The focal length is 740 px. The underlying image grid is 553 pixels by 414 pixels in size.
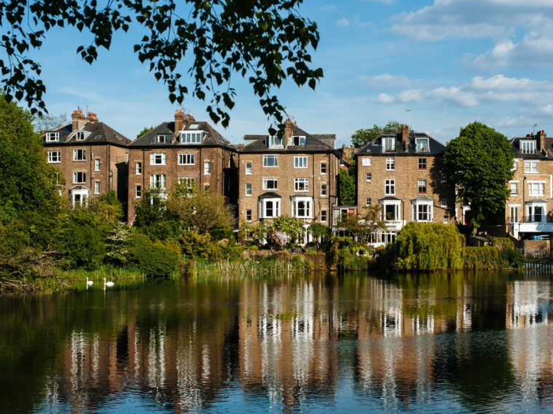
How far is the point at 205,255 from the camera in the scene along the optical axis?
63807 millimetres

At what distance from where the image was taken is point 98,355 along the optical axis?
82.4 feet

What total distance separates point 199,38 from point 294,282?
4478 centimetres

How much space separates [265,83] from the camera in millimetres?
10806

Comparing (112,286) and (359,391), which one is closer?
(359,391)

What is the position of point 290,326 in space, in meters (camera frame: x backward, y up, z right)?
(-31.63, -5.09, 0.62)

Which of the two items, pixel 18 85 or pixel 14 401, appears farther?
pixel 14 401

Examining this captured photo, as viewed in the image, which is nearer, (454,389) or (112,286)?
(454,389)

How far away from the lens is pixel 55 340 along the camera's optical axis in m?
28.2

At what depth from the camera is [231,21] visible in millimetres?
10757

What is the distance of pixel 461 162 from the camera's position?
7449cm

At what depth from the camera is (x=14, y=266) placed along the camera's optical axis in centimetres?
4556

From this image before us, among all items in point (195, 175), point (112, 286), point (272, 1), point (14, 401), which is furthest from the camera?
point (195, 175)

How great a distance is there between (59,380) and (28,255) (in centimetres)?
2571

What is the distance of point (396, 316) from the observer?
34608 millimetres

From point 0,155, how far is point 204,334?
2607 centimetres

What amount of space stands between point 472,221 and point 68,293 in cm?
4512

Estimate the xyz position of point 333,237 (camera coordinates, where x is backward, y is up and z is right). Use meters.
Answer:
(-68.33, -2.83, 5.26)

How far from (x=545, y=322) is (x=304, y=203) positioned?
46.1m

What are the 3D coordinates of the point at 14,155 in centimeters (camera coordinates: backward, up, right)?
(-4900, 341, -1728)

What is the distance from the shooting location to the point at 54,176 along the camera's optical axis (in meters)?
56.2

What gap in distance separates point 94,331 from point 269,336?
23.8 feet

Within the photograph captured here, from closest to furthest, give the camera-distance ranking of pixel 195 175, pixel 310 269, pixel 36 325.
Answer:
1. pixel 36 325
2. pixel 310 269
3. pixel 195 175
